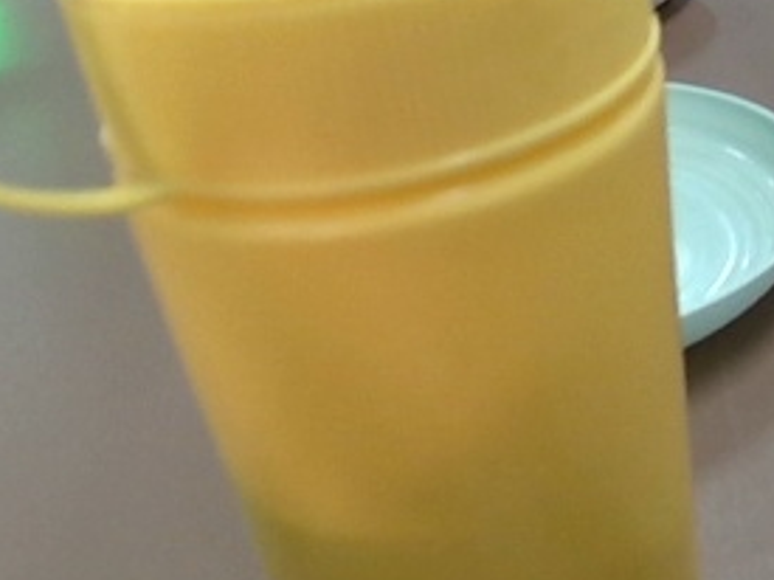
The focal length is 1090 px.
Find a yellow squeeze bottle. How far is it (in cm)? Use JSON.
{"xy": [364, 32], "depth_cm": 8.5}
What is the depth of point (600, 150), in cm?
9.7
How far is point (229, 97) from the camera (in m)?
0.088
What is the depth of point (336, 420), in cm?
10.3
